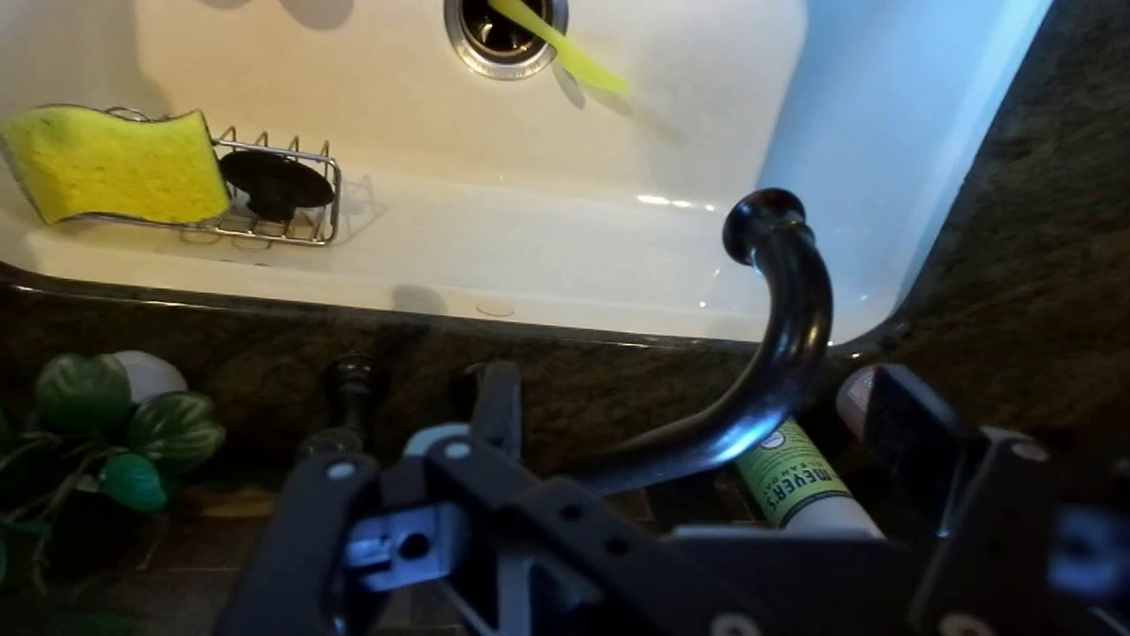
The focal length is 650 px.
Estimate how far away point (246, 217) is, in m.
0.511
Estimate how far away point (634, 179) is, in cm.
68.8
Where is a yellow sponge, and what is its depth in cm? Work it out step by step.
Location: (95, 162)
Edges: (115, 212), (116, 115)
Span in pixels = sqrt((116 - 115)^2 + (212 - 115)^2) = 97 px
Actual span ≈ 6.6 cm
Distance from the camera = focal length * actual span / span in pixels = 650 * 6.6 / 97 = 44.2 cm
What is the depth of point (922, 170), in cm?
55.2
